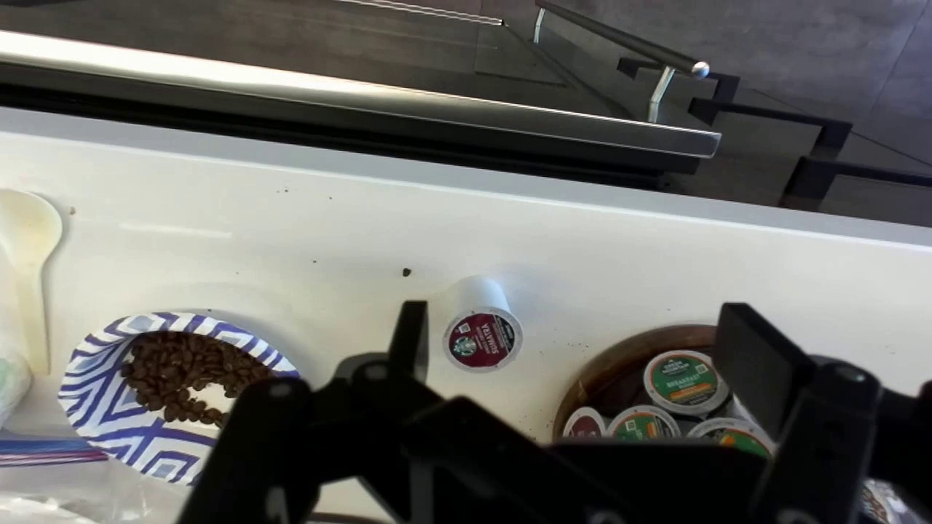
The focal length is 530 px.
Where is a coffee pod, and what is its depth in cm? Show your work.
Location: (483, 338)
Edges: (454, 284), (498, 368)
Size in pixels = √((498 − 454)² + (368 − 284)²) = 95 px
True size ≈ 6.0 cm
Distance = focal length × true size ÷ size in pixels = 530 × 6.0 ÷ 95 = 33.5 cm
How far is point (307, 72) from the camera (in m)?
0.337
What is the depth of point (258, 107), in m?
0.341
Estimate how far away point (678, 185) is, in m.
0.400
